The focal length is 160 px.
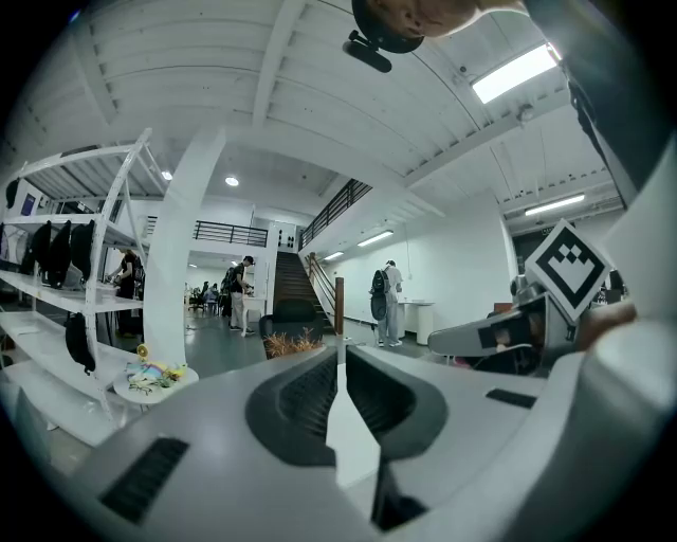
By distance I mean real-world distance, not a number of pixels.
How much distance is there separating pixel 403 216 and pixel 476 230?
1.467m

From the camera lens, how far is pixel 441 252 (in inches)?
107.38

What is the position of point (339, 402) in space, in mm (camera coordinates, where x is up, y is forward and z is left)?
(-499, 504, 4)

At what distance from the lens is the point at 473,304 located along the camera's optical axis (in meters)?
2.144

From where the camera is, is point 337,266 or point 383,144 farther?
point 337,266

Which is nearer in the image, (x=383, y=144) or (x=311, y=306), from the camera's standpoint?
(x=311, y=306)

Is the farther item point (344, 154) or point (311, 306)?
point (344, 154)

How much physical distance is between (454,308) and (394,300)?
110.8cm

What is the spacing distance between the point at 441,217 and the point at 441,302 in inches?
64.16

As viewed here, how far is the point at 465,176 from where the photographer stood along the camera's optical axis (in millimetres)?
1788

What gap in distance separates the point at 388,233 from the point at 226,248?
5.242m

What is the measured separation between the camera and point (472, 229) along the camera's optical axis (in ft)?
7.280

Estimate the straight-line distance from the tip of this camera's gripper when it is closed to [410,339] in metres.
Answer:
3.301

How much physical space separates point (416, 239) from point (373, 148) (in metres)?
2.199

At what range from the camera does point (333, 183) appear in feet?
18.412

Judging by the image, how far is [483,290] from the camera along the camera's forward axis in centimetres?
201.9

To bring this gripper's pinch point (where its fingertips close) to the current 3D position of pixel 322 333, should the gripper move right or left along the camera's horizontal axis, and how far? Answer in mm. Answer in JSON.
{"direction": "left", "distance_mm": 154}

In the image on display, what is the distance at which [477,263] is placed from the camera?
2.139 meters

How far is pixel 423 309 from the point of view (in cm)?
259.3

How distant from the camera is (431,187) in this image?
7.203 ft

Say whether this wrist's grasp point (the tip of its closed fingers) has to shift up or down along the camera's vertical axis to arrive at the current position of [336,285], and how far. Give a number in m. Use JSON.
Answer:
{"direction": "down", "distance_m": 0.262}

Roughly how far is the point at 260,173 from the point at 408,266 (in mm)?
5669

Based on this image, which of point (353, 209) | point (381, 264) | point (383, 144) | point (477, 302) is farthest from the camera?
point (381, 264)

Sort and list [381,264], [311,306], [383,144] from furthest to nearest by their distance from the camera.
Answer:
[381,264] > [383,144] > [311,306]

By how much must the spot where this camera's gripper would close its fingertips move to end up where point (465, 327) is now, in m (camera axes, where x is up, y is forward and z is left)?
(0.004, 0.004, -0.101)

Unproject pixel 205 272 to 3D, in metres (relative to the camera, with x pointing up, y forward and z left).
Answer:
(-0.058, 4.930, 4.999)

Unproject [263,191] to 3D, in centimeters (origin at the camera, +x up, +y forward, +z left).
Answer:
(311.0, 548.9, 295.4)
